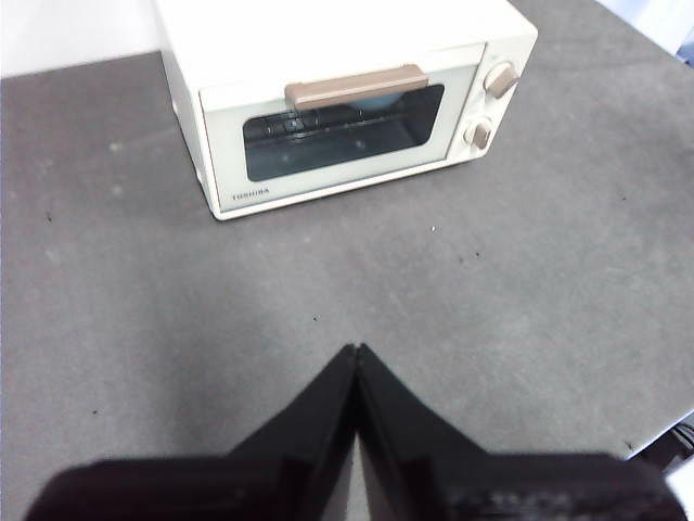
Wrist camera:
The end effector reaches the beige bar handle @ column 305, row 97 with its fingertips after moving 44mm left, 55mm up and 344mm forward.
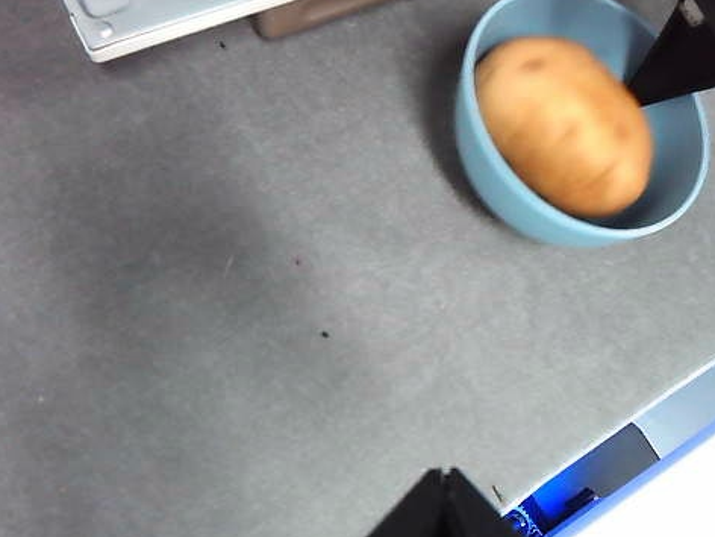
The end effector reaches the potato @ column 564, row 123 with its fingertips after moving 51mm right, 60mm up and 206mm forward.
